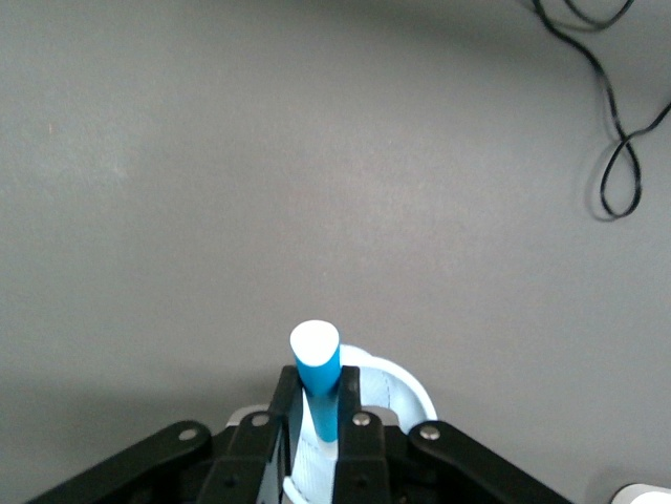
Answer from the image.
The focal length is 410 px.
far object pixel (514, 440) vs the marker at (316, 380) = pixel (514, 440)
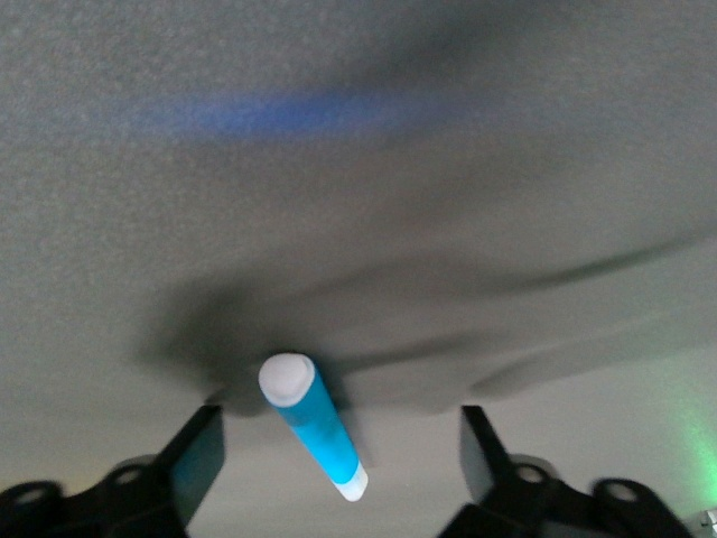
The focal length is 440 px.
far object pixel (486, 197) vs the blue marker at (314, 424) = the blue marker at (314, 424)
